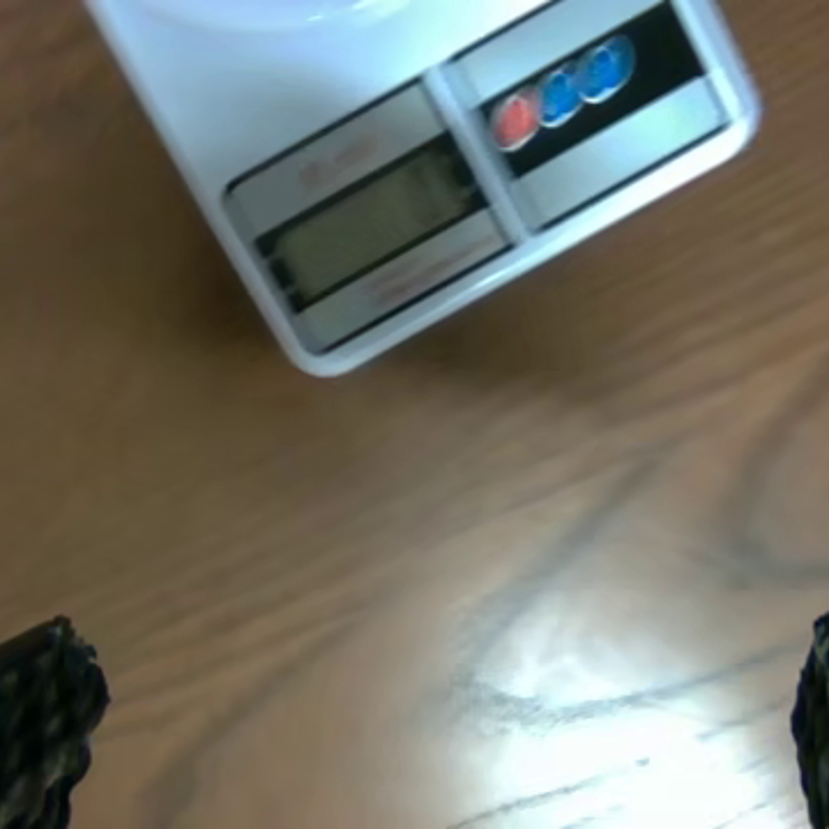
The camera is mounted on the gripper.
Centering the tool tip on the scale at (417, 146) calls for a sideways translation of 1.0 cm to the left.
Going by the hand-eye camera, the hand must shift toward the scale up.
